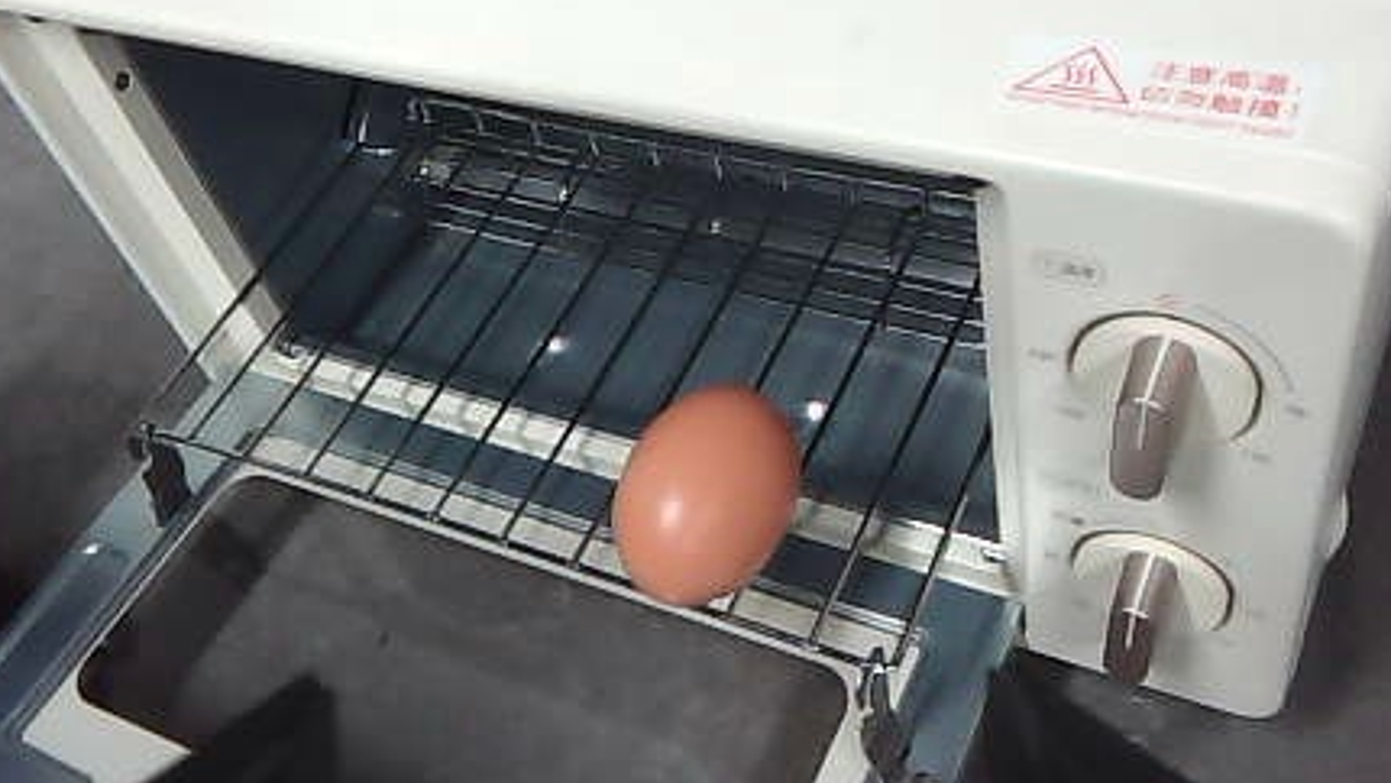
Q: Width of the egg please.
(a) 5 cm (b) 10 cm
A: a
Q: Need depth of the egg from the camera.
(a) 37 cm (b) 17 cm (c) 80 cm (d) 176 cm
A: a
